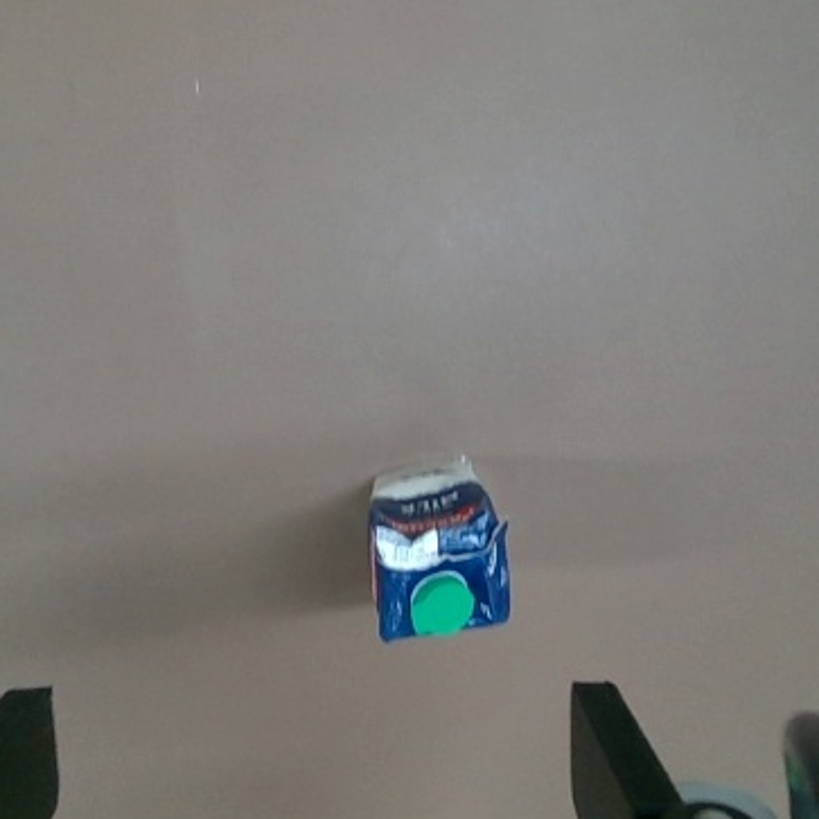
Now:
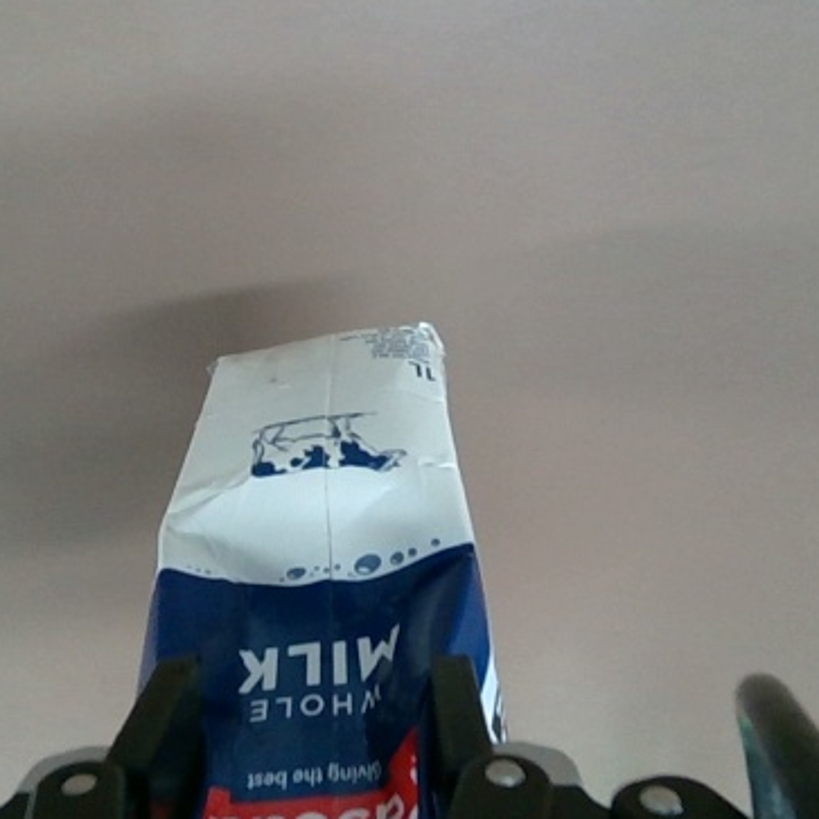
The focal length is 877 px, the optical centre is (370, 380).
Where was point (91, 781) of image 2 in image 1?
on the gripper
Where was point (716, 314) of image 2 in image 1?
[550, 502]
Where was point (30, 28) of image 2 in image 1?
[110, 325]
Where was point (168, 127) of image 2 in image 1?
[187, 382]
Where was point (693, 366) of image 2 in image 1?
[540, 539]
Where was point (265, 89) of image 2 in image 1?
[247, 359]
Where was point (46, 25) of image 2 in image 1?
[119, 324]
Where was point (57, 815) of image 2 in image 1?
on the gripper
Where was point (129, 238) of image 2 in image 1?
[159, 451]
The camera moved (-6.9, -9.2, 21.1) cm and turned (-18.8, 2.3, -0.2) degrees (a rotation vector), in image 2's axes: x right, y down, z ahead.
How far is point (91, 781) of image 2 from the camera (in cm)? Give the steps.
Same point in image 1: it moves with the camera, so can't triangulate
Depth by eye ≈ 11.5 cm
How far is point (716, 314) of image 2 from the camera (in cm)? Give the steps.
Same point in image 1: (550, 502)
Lens distortion: small
Corrected for the turn = (550, 502) rotated by (18.8, -2.3, 0.2) degrees = (515, 212)
Shift in x = 515 − 716 = -201 px
Pixels from centre = 515 − 370 = 145 px
Depth = (focal length × move right − pixels from centre × move ahead) / shift = (877 × (-6.9) − 145 × 21.1) / (-201) = (-6051.3 − 3059.5) / (-201) = -9110.8 / (-201) = 45.3 cm
